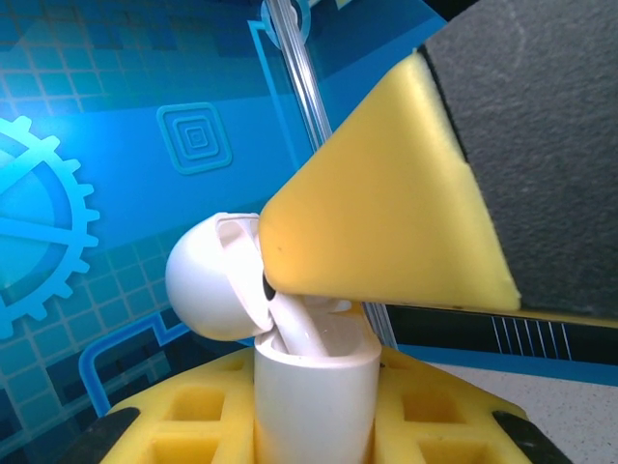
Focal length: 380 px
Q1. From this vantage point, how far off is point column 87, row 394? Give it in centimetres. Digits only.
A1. 47.6

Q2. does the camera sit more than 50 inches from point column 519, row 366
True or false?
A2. False.

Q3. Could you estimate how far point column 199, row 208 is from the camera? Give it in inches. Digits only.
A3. 24.4

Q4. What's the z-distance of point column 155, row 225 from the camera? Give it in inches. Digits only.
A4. 22.4

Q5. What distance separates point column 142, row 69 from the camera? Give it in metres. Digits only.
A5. 0.586

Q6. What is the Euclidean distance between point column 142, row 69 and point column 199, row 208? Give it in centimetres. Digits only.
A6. 23.4

